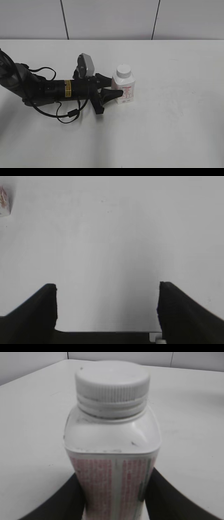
What's the distance from my viewpoint to the spot at (202,271)? A rough figure will do.
Answer: 0.37 metres, roughly.
Can you tell how far the spot at (28,281) is from the camera? A rough figure will do.
Answer: The camera is 0.37 metres from the spot at (28,281).
What's the camera depth reading for the spot at (191,312)? A rough figure will do.
Answer: I'd estimate 0.09 metres.
Work out which of the spot at (33,236) and the spot at (169,317) is closer to the camera.
Answer: The spot at (169,317), I think.
